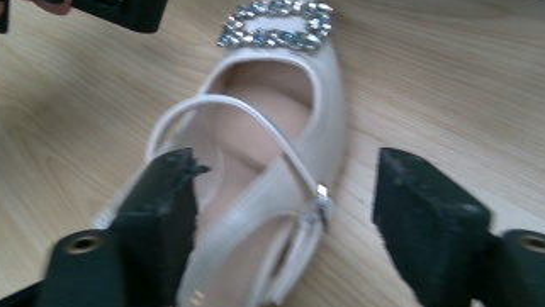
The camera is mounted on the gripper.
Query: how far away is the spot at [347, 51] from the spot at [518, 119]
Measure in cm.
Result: About 9.5 cm.
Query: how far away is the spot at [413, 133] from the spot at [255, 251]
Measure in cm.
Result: About 10.0 cm.
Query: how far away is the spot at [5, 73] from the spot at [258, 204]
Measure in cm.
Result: About 29.9 cm.
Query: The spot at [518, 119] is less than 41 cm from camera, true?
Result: Yes.
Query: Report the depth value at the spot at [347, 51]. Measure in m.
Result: About 0.221 m.
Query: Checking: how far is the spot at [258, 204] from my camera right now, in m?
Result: About 0.148 m.
